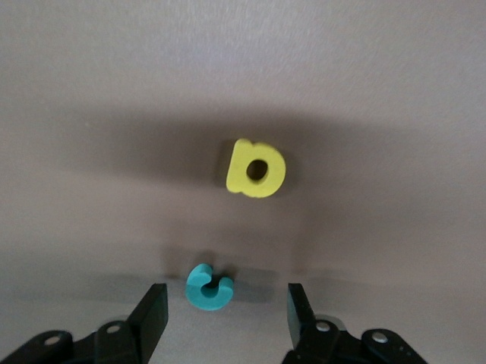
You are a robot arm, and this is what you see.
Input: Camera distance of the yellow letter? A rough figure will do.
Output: 13cm
